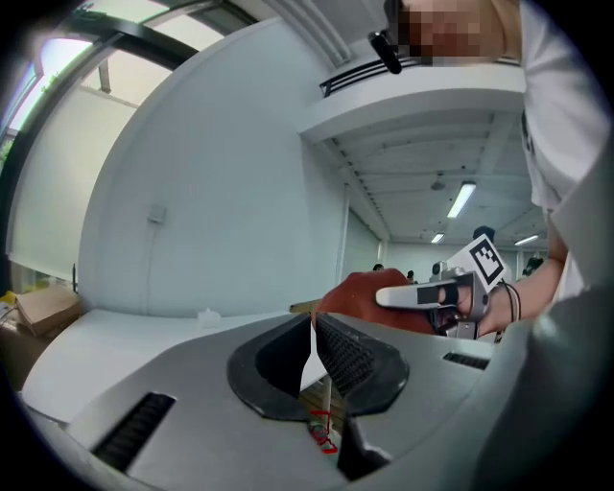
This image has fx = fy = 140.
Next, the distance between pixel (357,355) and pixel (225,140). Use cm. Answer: About 113.5 centimetres, straight-line.
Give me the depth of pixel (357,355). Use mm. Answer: 64 millimetres, roughly.
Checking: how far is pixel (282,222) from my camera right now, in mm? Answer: That's 1172 millimetres.
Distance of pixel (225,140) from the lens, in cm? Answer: I'd say 73.3 centimetres.
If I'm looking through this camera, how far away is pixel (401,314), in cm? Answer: About 15.8 centimetres from the camera.
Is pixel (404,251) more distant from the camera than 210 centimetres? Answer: yes
